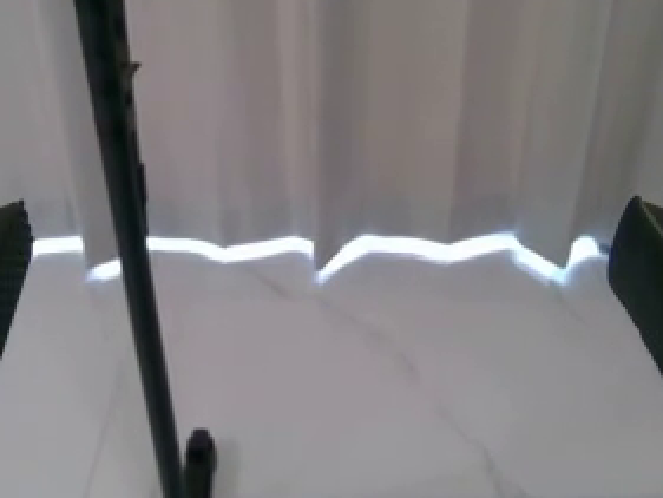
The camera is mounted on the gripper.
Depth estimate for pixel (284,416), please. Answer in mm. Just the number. 1091
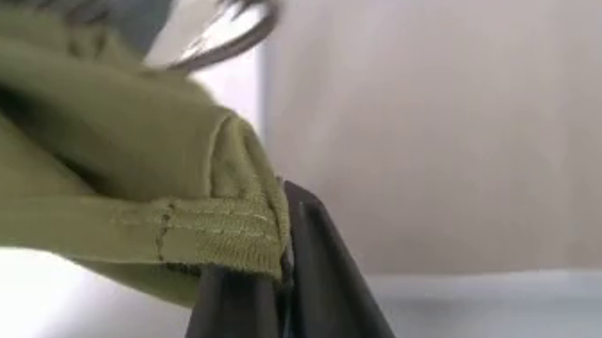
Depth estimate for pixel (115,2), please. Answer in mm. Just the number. 783
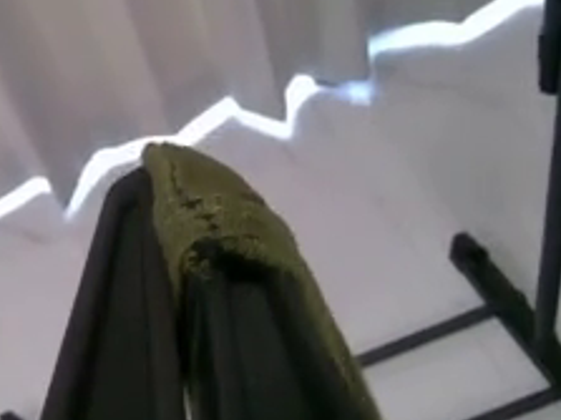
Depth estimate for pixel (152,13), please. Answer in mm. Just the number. 1363
